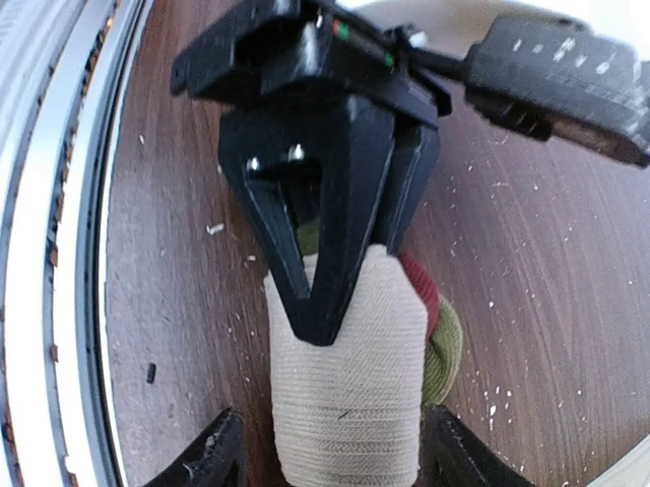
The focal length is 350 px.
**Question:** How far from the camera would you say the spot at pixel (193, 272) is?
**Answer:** 142 mm

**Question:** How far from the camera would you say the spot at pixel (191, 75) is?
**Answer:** 94 mm

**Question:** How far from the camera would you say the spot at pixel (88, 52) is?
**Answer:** 162 mm

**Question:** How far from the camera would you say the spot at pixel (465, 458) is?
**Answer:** 62 mm

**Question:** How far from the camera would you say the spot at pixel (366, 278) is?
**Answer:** 108 mm

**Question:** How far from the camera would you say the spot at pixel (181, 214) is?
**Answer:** 149 mm

